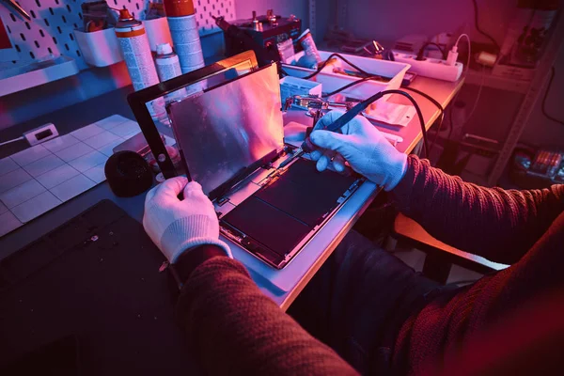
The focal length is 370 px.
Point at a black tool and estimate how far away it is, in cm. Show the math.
Pixel: (352, 116)
Edges: (280, 164), (415, 102)
Size in pixels = √((415 − 280)² + (164 − 102)²) = 149 px
Real size ≈ 23.5 cm
Depth = focal length × real size / size in pixels = 370 × 23.5 / 149 = 58.4 cm
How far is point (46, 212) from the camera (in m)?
0.547
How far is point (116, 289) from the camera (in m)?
0.457
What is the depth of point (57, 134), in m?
0.706
